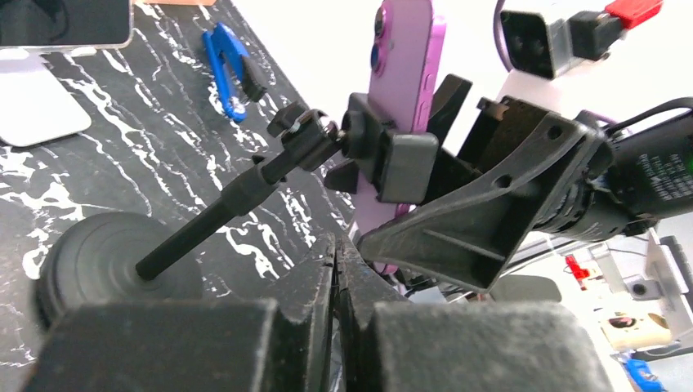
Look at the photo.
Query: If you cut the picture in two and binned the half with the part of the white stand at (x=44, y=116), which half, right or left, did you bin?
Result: left
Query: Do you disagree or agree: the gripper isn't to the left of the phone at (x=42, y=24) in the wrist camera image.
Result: agree
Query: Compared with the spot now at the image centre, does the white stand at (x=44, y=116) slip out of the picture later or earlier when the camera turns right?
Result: earlier
